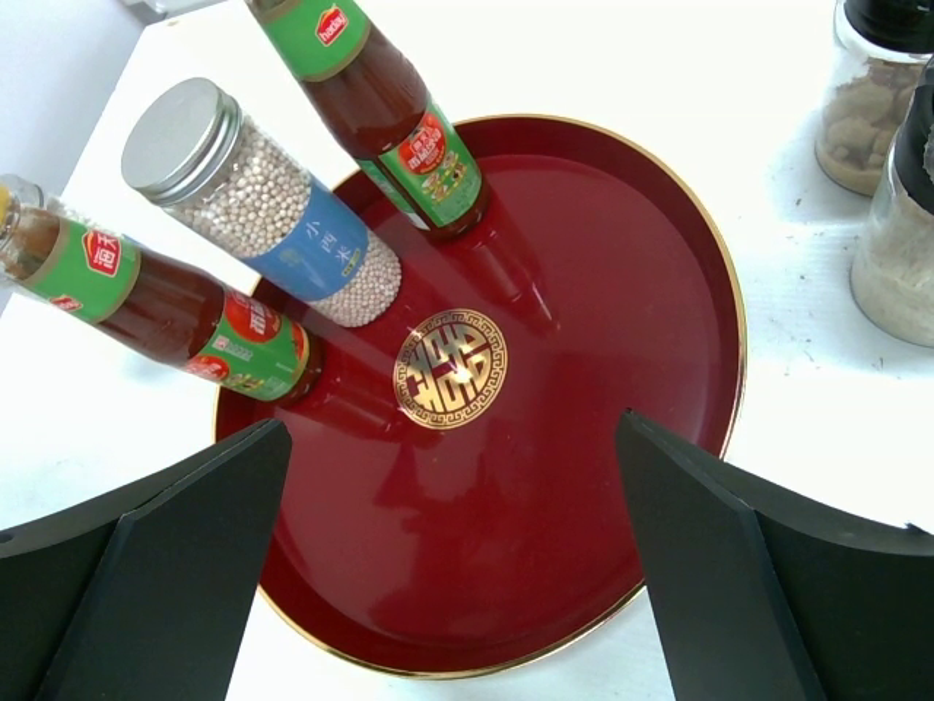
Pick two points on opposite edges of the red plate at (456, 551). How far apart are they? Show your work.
True size ~ 29.1 cm
Edge pixels: (326, 647), (624, 140)
Apparent size = sqrt((624 - 326)**2 + (647 - 140)**2) = 588 px
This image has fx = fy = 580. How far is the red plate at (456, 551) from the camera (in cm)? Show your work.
Depth = focal length * true size / apparent size = 580 * 29.1 / 588 = 28.7 cm
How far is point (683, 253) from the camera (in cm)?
28.3
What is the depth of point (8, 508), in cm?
45.2
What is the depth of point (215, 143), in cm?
23.3
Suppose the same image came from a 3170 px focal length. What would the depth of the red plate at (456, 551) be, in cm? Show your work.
Depth = focal length * true size / apparent size = 3170 * 29.1 / 588 = 156.9 cm
